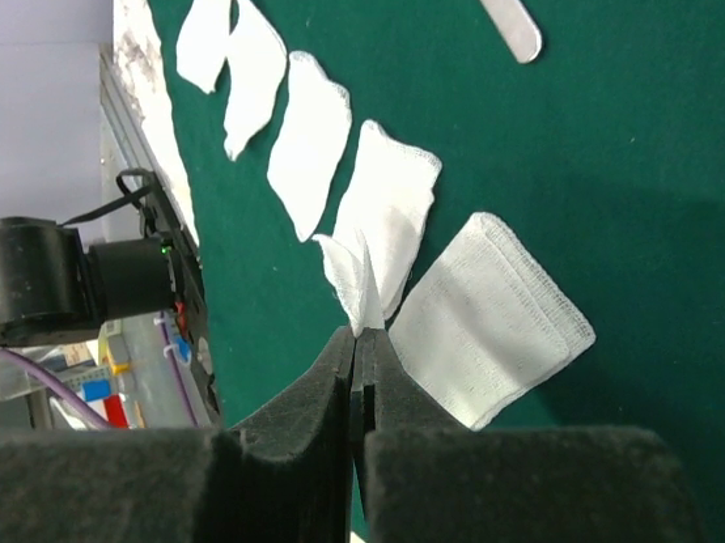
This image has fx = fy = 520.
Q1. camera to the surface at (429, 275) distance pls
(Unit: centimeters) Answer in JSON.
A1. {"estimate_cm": 17.2}

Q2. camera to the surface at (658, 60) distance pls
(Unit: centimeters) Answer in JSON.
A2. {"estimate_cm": 10.5}

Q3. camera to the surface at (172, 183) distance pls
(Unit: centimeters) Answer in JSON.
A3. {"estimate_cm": 42.5}

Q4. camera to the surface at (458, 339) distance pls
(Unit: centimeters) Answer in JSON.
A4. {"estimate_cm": 16.6}

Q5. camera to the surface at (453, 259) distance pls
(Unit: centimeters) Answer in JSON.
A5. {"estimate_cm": 16.2}

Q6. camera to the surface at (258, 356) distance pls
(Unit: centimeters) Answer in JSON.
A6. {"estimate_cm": 31.2}

